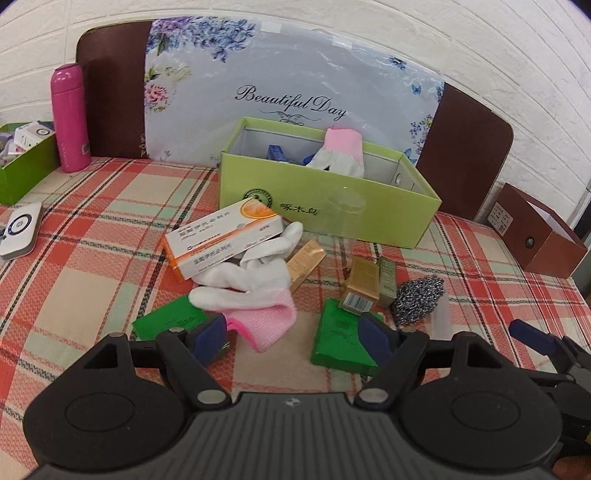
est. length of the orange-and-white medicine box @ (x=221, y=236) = 0.114 m
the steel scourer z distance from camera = 0.267 m
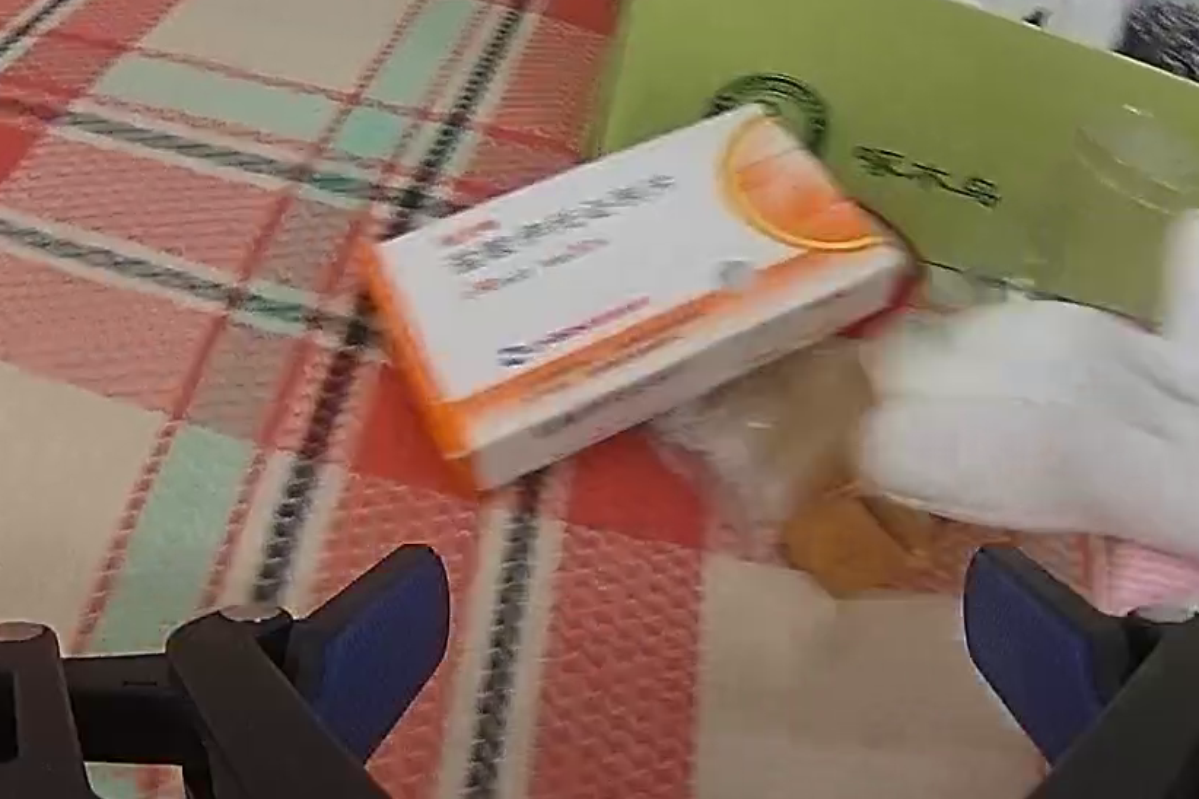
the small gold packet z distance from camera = 0.242 m
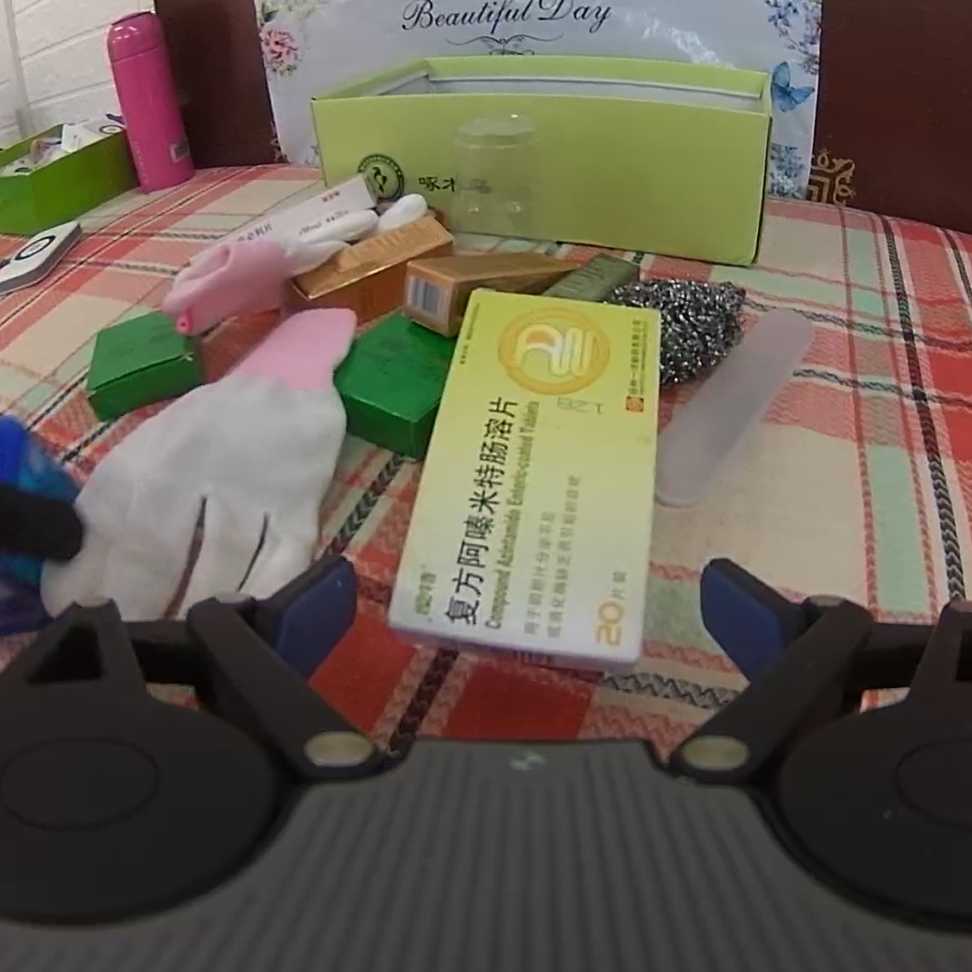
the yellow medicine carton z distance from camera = 0.180 m
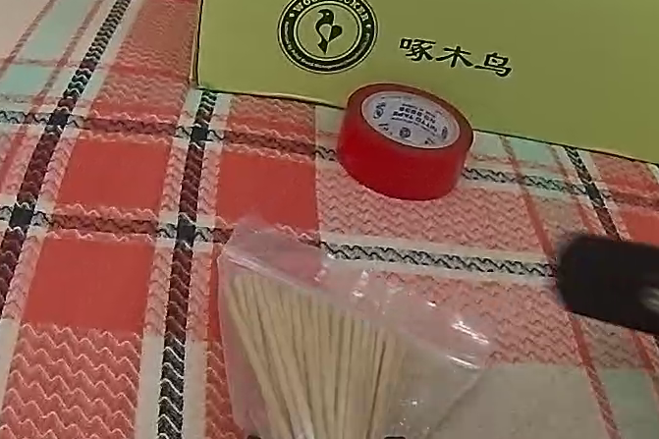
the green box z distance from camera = 0.266 m
